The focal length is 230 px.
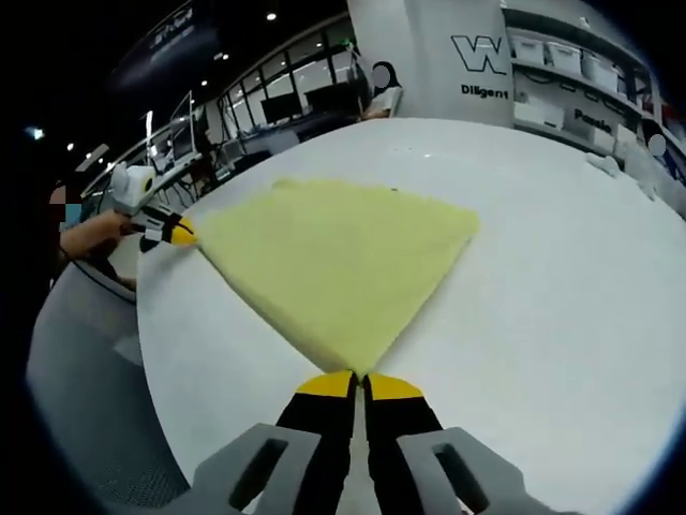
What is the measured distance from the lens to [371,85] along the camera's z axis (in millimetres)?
1825

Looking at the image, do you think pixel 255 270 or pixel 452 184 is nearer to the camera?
pixel 255 270

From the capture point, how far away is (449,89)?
171.1 centimetres

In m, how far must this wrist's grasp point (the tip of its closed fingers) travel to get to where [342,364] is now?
0.02

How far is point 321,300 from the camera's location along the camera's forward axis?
6.75 inches

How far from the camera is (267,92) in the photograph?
3.49 metres

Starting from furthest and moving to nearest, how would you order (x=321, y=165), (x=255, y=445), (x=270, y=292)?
(x=321, y=165) → (x=270, y=292) → (x=255, y=445)

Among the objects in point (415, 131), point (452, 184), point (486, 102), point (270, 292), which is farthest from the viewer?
point (486, 102)

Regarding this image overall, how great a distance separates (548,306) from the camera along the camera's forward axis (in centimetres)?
12.7

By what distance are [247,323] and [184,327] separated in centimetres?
8.9

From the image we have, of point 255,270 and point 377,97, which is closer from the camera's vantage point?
point 255,270

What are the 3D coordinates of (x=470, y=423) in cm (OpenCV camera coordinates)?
(6.3, 8.5, 9.2)

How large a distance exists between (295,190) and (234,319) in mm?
245

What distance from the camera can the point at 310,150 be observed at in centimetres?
62.1

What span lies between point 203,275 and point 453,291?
28.5 centimetres

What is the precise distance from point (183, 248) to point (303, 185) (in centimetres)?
25.1

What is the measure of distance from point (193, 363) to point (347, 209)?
0.774ft

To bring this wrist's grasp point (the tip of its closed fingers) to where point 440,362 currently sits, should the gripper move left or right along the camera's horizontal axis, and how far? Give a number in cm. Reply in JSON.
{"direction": "right", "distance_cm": 4.1}

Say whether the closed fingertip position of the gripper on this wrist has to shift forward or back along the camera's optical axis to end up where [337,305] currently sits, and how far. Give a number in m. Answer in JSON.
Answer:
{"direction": "forward", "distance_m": 0.038}

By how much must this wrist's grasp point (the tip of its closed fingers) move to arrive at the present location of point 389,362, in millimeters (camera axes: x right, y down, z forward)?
(10, 2, 4)

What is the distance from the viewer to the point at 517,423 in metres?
0.08

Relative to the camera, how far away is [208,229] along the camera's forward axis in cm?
33.4

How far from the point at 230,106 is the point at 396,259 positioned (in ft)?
22.18

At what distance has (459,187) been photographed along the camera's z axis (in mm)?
282

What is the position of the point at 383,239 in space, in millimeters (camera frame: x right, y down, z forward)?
(26, -28, 211)

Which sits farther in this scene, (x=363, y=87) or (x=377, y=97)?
(x=363, y=87)

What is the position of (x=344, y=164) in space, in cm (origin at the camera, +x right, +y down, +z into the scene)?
(-2.2, -21.6, 43.1)
